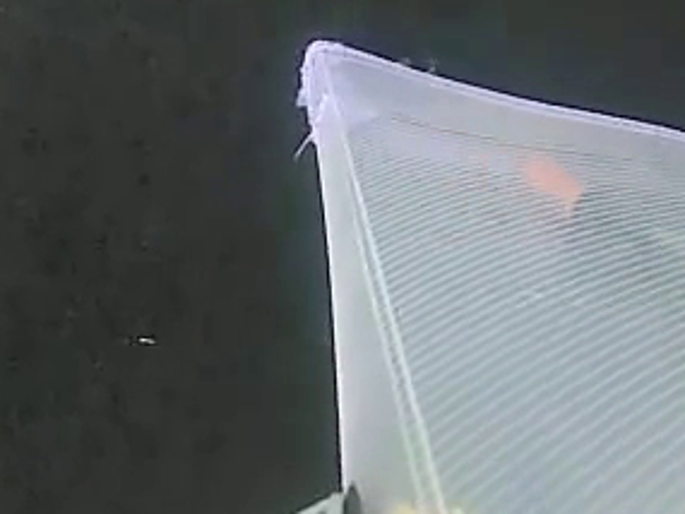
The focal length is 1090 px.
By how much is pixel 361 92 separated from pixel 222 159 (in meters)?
0.040

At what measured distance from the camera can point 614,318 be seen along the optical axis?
0.705 ft

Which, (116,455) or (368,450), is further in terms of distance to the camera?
(116,455)

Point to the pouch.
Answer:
(652,373)

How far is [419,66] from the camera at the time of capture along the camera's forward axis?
0.282 m

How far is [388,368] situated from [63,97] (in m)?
0.144

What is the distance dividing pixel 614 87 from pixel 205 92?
0.105 meters

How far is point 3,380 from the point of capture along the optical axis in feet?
0.899

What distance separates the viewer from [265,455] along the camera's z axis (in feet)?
0.899

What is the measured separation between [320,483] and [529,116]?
106 mm

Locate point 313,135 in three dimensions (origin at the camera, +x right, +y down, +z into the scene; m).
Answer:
(-0.007, -0.029, 0.265)

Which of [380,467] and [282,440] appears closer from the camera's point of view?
[380,467]

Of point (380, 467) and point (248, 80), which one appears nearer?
point (380, 467)

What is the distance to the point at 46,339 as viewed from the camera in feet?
0.902

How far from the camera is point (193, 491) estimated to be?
27.3 cm

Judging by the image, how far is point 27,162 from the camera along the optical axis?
278 millimetres

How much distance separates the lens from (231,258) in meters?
0.277

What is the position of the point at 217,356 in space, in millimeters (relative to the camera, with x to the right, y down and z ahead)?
(-31, 25, 275)
